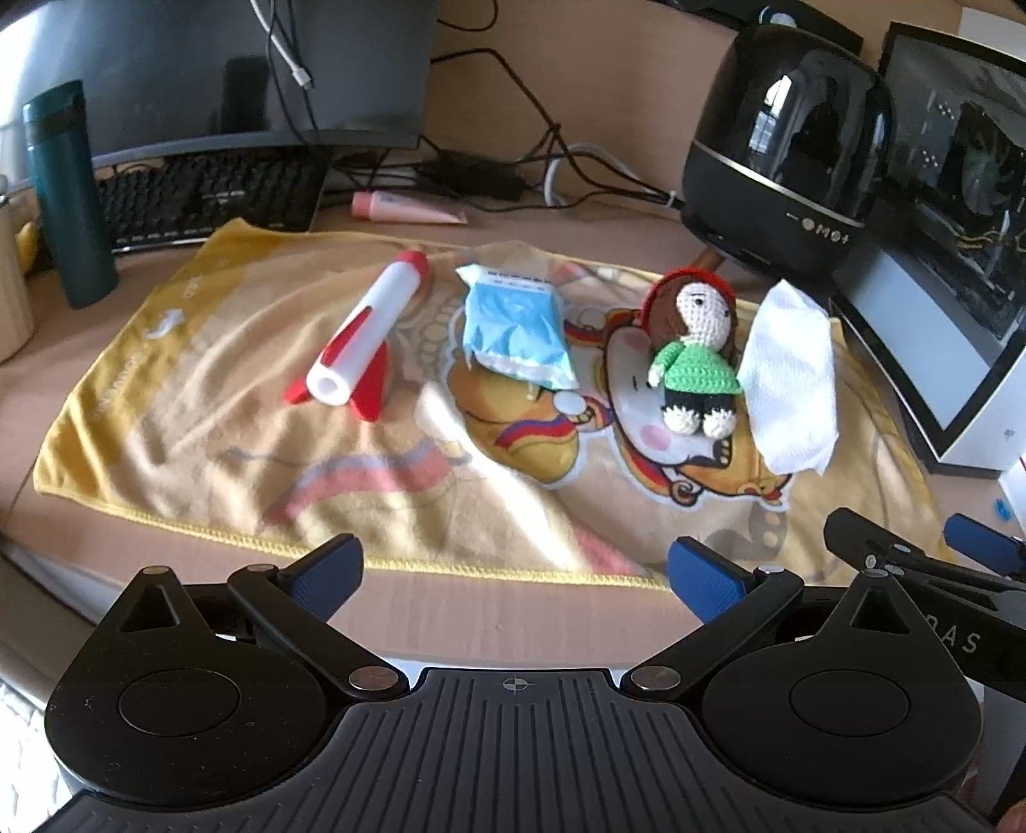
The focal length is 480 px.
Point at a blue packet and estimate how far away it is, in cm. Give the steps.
Location: (513, 327)
Edges: (464, 331), (563, 324)
Apparent size = sqrt((563 - 464)^2 + (331 - 324)^2) = 99 px
Real size: about 6.2 cm
Distance = focal length * real size / apparent size = 480 * 6.2 / 99 = 30.1 cm
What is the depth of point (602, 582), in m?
0.218
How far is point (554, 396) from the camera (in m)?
0.308
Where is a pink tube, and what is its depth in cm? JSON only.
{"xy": [404, 209], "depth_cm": 44.3}
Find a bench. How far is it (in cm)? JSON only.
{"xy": [578, 218], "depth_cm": 53.1}
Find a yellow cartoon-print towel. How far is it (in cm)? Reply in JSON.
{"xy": [193, 398], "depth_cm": 25.5}
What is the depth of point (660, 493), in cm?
26.5
